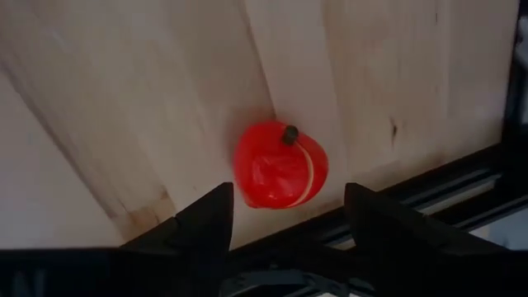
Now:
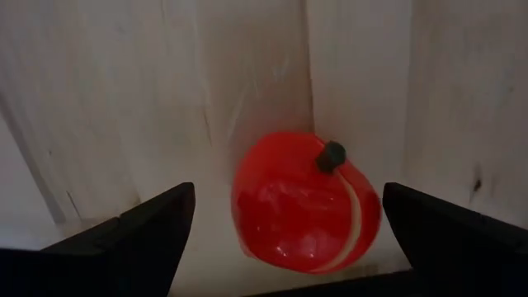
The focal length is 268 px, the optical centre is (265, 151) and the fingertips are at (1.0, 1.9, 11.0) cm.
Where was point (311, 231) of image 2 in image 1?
[287, 182]
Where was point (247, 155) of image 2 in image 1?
[237, 141]
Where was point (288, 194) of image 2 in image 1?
[269, 163]
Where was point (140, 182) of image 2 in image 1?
[163, 172]
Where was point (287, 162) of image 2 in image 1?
[264, 141]
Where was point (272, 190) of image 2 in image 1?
[259, 163]
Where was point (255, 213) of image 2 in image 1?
[252, 178]
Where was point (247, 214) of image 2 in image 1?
[246, 180]
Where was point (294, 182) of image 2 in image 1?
[270, 155]
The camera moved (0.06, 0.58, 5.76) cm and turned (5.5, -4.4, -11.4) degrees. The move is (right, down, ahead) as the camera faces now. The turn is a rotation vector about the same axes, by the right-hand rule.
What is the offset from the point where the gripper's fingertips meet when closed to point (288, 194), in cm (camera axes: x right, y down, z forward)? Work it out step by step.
In image 1: (269, 163)
Lens distortion: small
Corrected for the turn = (269, 163) rotated by (-5.5, 4.4, 11.4) degrees = (285, 192)
Disparity in x = 285 - 288 = -3 px, too small to triangulate
Estimated depth ≈ 9.3 cm
Right of the camera = (x - centre x) * depth / focal length = (288 - 265) * 9.3 / 268 = 0.8 cm
Down from the camera = (y - centre y) * depth / focal length = (194 - 151) * 9.3 / 268 = 1.5 cm
Offset = (right, down, depth) - fingertips = (0.8, 1.5, 9.3) - (1.0, 1.9, 11.0) = (-0.2, -0.4, -1.7) cm
Between the fingers? yes
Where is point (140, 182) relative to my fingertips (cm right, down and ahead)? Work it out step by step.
In image 1: (163, 172)
Lens distortion: small
Corrected for the turn = (163, 172) rotated by (-5.5, 4.4, 11.4) degrees = (180, 179)
Disparity in x = 180 - 140 = 40 px
Pixels from centre = 180 - 265 = -85 px
Depth = (focal length * move right - pixels from centre * move ahead) / disparity = (268 * 0.06 - (-85) * 5.76) / 40 = (16.08 - (-489.6)) / 40 = 505.68 / 40 = 12.6 cm
Right of the camera = (x - centre x) * depth / focal length = (140 - 265) * 12.6 / 268 = -5.9 cm
Down from the camera = (y - centre y) * depth / focal length = (182 - 151) * 12.6 / 268 = 1.5 cm
Offset = (right, down, depth) - fingertips = (-5.9, 1.5, 12.6) - (1.0, 1.9, 11.0) = (-6.9, -0.4, 1.6) cm
Between the fingers? no
